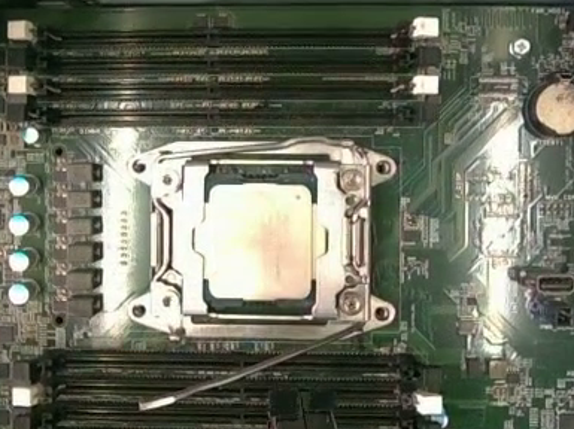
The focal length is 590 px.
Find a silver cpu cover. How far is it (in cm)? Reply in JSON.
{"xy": [261, 221], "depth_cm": 22.1}
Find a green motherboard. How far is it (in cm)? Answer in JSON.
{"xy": [503, 246], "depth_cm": 22.7}
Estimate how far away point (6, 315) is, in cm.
23.2
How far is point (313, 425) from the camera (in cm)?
13.6
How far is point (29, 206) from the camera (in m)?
0.232
